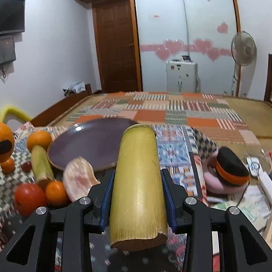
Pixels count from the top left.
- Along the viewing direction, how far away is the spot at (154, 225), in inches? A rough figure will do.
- The depth is 3 inches.
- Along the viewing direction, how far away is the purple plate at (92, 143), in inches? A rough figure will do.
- The depth is 11 inches.
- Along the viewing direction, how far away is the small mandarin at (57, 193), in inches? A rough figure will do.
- The depth is 6 inches.
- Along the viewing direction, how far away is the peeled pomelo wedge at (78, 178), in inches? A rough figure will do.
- The depth is 7 inches.
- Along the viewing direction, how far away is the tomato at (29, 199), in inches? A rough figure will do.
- The depth is 5 inches.
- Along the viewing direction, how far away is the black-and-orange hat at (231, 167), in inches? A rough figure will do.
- The depth is 12 inches.
